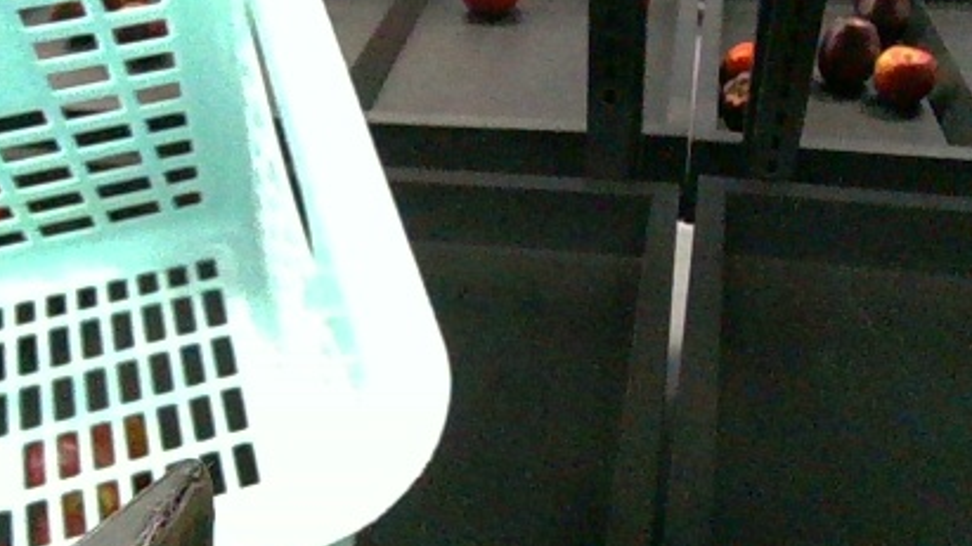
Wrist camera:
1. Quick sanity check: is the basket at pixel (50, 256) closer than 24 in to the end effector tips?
yes
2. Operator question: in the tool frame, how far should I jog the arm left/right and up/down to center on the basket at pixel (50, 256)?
left 9.0 in, down 5.3 in
